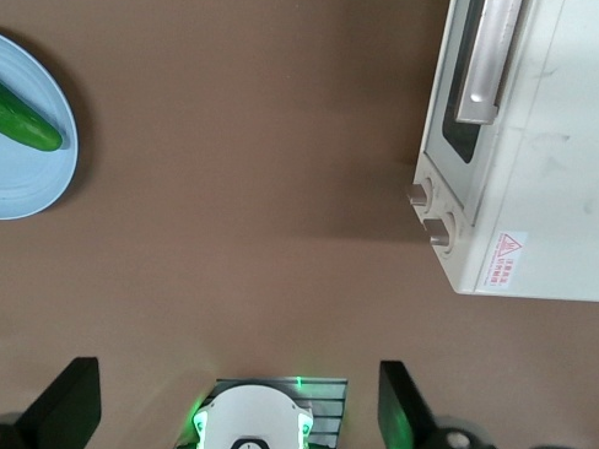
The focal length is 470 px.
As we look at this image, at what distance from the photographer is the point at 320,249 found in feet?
2.02

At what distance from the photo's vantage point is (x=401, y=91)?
517mm

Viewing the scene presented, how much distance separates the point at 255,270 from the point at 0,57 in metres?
0.38

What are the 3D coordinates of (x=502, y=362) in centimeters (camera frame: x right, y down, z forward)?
(30.3, 20.6, 73.1)

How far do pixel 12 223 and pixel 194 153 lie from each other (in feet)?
0.84

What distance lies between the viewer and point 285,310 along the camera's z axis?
2.184ft

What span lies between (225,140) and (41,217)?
0.26 m

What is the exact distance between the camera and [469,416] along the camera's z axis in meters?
0.79

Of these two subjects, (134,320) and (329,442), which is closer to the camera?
(134,320)

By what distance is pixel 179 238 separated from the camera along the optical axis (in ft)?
1.97

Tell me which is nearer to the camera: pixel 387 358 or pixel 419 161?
pixel 419 161

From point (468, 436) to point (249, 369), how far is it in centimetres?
65.4

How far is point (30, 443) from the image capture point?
0.337ft

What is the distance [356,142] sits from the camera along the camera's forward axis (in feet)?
1.79

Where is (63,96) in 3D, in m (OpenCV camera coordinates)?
(-0.250, -0.136, 0.481)

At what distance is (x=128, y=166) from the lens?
1.792 feet

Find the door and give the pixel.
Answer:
[467, 50]

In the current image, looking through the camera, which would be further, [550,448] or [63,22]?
[63,22]
